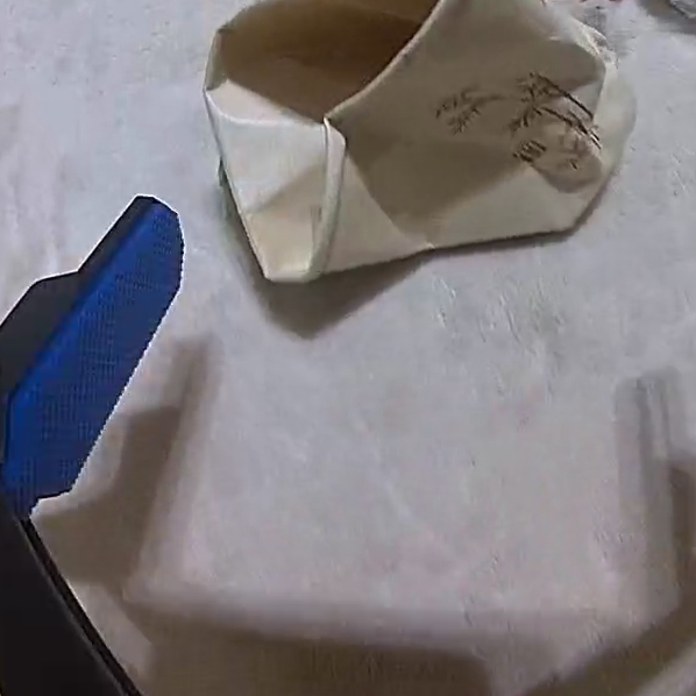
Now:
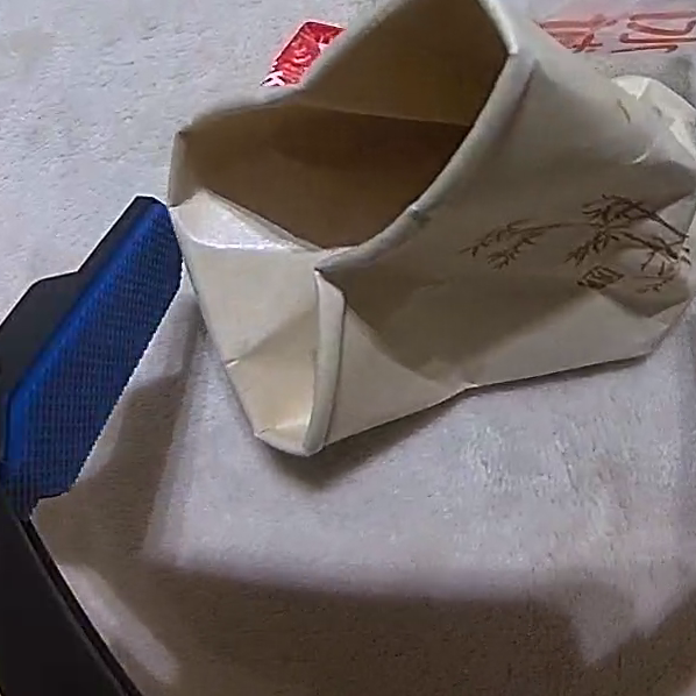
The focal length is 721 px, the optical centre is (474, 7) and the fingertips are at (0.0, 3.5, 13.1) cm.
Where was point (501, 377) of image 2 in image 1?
[454, 239]
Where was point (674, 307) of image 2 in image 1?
[589, 187]
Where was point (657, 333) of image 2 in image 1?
[576, 209]
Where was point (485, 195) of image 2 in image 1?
[448, 52]
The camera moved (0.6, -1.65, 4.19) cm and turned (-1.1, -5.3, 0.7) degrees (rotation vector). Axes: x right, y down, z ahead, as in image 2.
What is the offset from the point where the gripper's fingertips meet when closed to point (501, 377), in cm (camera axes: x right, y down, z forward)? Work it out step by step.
Match in image 1: (454, 239)
Lens distortion: too large to triangulate
Depth ≈ 11.4 cm
Right of the camera ≈ 0.5 cm
Down from the camera ≈ 6.5 cm
Offset = (right, down, depth) - fingertips = (0.5, 6.5, 11.4) - (0.0, 3.5, 13.1) = (0.5, 3.0, -1.7) cm
Between the fingers? no
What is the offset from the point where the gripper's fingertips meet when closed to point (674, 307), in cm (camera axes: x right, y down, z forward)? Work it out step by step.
Match in image 1: (589, 187)
Lens distortion: too large to triangulate
Depth ≈ 11.9 cm
Right of the camera ≈ 3.6 cm
Down from the camera ≈ 5.5 cm
Offset = (right, down, depth) - fingertips = (3.6, 5.5, 11.9) - (0.0, 3.5, 13.1) = (3.6, 2.0, -1.2) cm
Between the fingers? maybe
